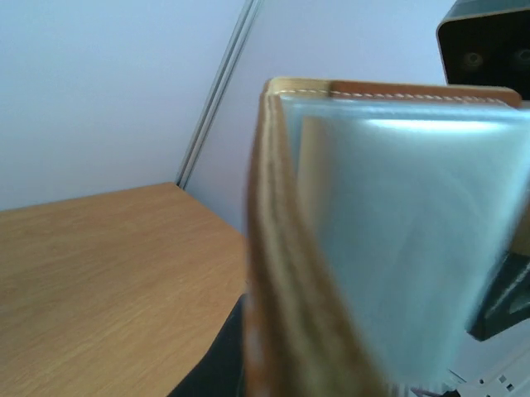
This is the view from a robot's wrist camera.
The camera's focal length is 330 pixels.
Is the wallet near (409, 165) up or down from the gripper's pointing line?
Up.
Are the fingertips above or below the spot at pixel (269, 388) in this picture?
Above.
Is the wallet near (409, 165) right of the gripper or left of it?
Right.
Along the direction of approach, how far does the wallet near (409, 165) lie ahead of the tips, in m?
About 0.010 metres.
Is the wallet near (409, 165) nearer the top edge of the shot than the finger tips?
Yes.
